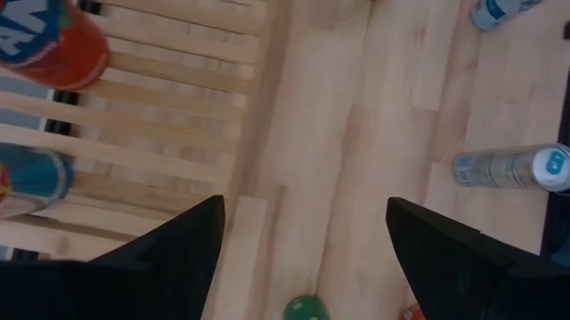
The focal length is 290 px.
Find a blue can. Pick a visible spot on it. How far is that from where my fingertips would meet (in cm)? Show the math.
Where the fingertips would meet: at (313, 213), depth ~ 11.0 cm
Blue can: at (36, 170), depth ~ 20.0 cm
Forward = object depth - fingertip depth = 20.0 - 11.0 = 9.0 cm
Right of the fingertips ~ -18.6 cm
Down from the fingertips ~ -1.4 cm
Total distance = sqrt(forward**2 + right**2 + down**2) = sqrt(9.0**2 + (-18.6)**2 + (-1.4)**2) = 20.7 cm
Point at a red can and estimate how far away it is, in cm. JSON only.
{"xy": [54, 47], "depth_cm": 18.4}
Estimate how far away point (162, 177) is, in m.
0.246
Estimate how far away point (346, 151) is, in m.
0.426
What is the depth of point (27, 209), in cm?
20.5
